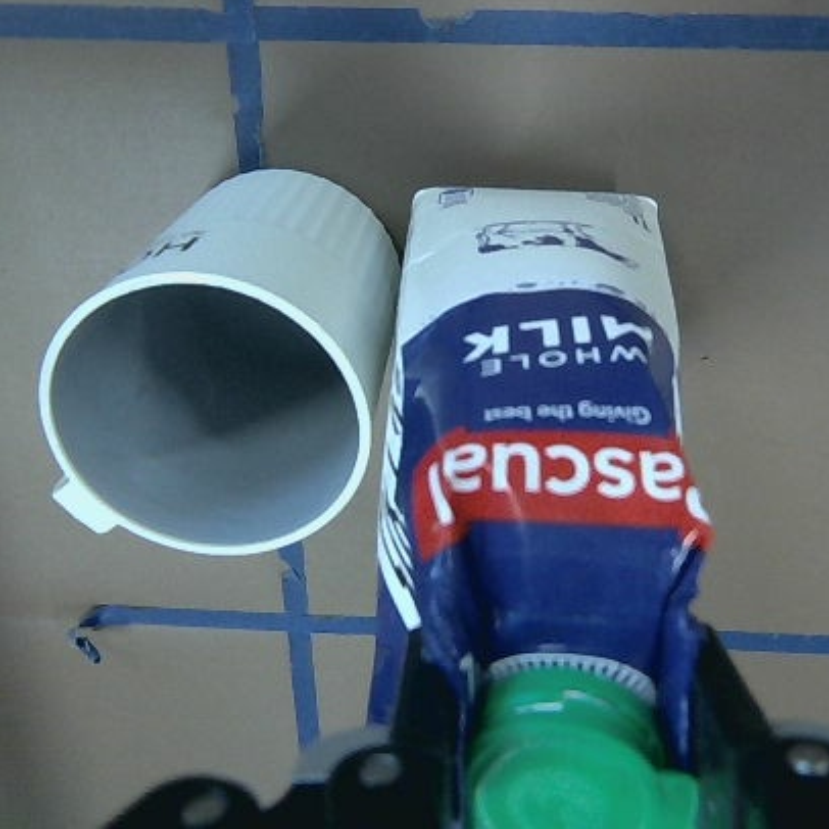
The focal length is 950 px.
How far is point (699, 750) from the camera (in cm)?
13.7
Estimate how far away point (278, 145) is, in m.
0.304
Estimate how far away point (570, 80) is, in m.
0.290
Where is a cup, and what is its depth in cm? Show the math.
Position in the image: (209, 388)
Endpoints: (179, 548), (250, 172)
Apparent span = sqrt((250 - 179)**2 + (548 - 172)**2) = 383 px
Physical span ~ 11.5 cm
Distance = focal length * physical span / apparent span = 950 * 11.5 / 383 = 28.5 cm
